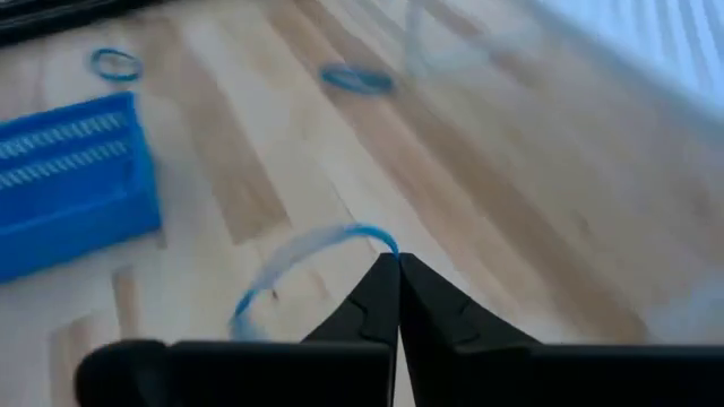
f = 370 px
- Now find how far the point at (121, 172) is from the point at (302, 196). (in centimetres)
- 16.6 centimetres.
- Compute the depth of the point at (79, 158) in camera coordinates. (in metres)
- 0.315 metres.
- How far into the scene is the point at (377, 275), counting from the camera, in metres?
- 0.088 metres.
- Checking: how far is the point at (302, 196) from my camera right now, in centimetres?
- 30.3 centimetres.
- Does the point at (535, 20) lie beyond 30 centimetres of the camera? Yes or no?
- Yes.
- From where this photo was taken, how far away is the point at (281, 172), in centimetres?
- 31.9 centimetres.
